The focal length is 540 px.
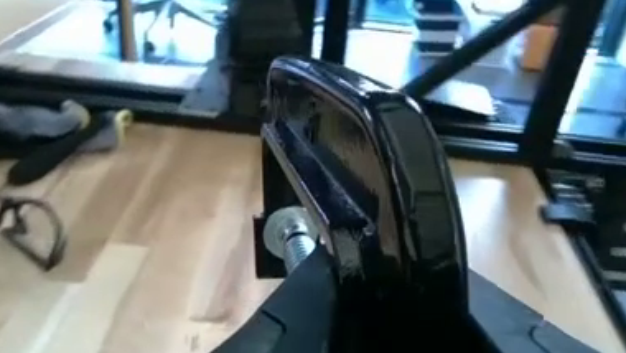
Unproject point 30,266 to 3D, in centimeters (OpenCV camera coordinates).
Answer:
(-23.9, 7.6, 45.0)

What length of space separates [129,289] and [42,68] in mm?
470

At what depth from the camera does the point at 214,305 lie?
43.3cm

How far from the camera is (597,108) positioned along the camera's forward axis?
2.784 meters

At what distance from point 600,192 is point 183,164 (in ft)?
1.727

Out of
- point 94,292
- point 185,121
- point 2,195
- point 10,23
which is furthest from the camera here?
point 10,23

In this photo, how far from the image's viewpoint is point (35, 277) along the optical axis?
0.439 metres

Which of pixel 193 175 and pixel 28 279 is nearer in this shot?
pixel 28 279

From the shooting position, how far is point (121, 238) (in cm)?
49.1

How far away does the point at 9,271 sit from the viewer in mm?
443

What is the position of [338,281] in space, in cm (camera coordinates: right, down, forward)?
(0.4, 1.7, 8.8)

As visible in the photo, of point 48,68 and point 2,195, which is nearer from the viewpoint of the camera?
point 2,195

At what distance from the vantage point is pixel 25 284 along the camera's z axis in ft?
1.420

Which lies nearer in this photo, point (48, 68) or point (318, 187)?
point (318, 187)

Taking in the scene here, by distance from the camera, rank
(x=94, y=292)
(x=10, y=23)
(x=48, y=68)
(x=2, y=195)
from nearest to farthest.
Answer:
(x=94, y=292), (x=2, y=195), (x=48, y=68), (x=10, y=23)

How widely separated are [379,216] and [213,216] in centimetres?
46.2

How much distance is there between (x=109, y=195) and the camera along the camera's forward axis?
1.791 ft

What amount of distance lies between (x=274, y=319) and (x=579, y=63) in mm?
629

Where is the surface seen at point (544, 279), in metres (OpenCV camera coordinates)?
(0.218, 0.097, 0.499)

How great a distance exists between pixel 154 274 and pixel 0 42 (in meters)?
0.628

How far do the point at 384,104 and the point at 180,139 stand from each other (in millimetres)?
595

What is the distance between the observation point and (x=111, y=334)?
1.310 ft

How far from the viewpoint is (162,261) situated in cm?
47.0
